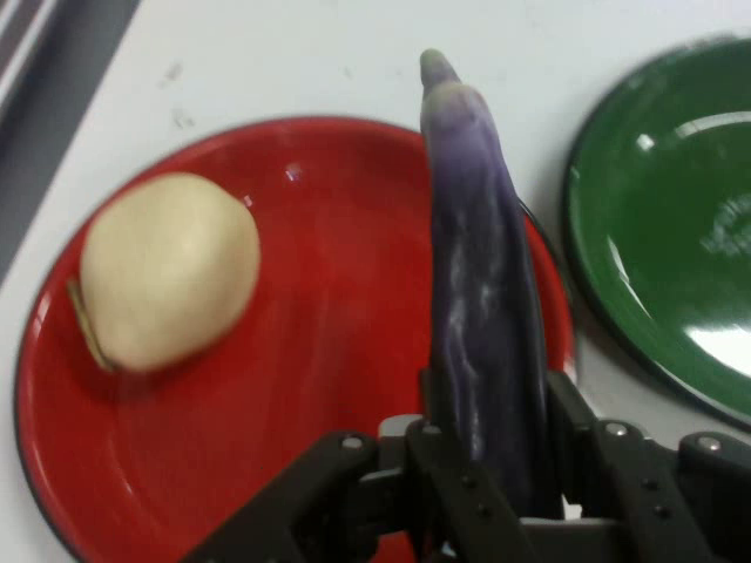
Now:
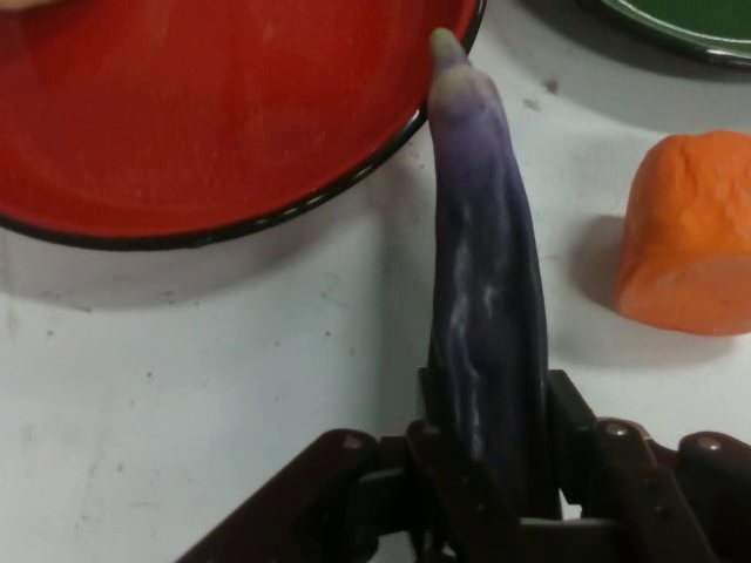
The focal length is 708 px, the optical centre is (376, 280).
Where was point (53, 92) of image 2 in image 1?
[188, 444]
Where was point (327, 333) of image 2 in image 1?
out of view
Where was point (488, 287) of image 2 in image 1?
moved
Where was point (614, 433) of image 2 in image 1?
on the gripper
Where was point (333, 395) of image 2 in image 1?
out of view
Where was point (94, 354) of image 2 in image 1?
out of view
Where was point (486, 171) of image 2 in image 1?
moved
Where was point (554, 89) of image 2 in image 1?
hidden
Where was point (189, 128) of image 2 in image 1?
hidden
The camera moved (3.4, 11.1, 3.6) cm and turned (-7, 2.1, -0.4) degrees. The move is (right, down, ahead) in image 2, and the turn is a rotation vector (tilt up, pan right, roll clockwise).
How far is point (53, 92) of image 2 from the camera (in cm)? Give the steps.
Match in image 1: (188, 444)
Lens distortion: small
Corrected for the turn = (188, 444) rotated by (7, -2.1, 0.4) degrees = (163, 355)
Parallax in y = 355 - 92 = 263 px
Pixels from centre = 355 - 280 = 75 px
Depth = (focal length * move down - pixels from centre * move ahead) / parallax = (708 * 11.1 - 75 * 3.6) / 263 = (7858.8 - 270) / 263 = 7588.8 / 263 = 28.9 cm
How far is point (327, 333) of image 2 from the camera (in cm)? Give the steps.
Match in image 1: out of view, so can't triangulate
Depth by eye: about 25.4 cm
